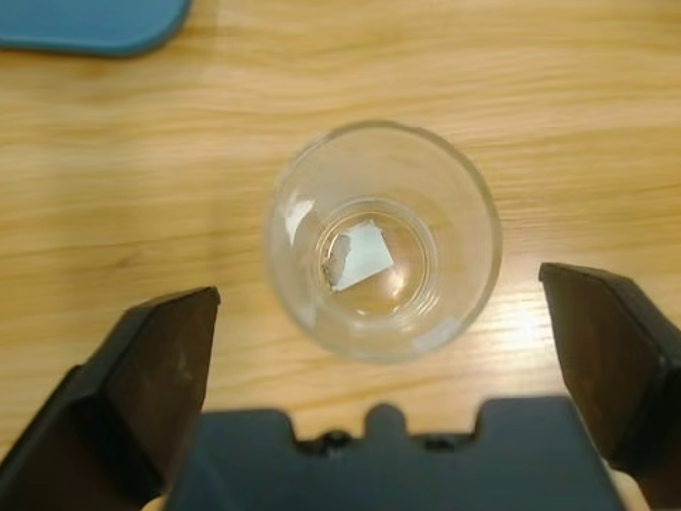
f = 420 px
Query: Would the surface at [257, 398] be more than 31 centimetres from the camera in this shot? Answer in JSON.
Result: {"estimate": false}
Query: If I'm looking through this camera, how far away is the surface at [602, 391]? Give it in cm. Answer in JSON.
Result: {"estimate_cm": 8.8}
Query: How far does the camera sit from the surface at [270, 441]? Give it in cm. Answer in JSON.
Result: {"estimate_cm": 5.9}
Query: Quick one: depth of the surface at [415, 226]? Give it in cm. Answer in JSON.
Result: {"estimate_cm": 21.0}
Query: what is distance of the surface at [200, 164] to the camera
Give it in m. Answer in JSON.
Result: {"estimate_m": 0.215}
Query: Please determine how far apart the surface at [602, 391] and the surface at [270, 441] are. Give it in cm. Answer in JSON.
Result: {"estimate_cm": 7.6}
